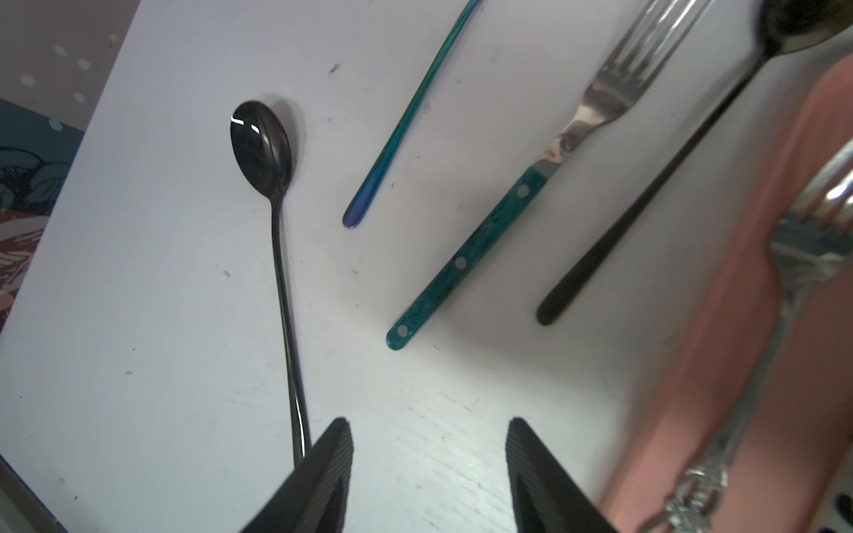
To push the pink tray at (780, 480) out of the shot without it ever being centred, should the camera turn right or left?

left

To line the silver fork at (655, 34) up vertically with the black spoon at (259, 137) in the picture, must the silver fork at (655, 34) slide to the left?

yes

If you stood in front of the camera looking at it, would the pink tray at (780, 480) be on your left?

yes

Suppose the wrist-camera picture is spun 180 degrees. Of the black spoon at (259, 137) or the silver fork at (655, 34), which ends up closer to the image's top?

the black spoon

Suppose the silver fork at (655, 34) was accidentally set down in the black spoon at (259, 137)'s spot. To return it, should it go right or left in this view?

right

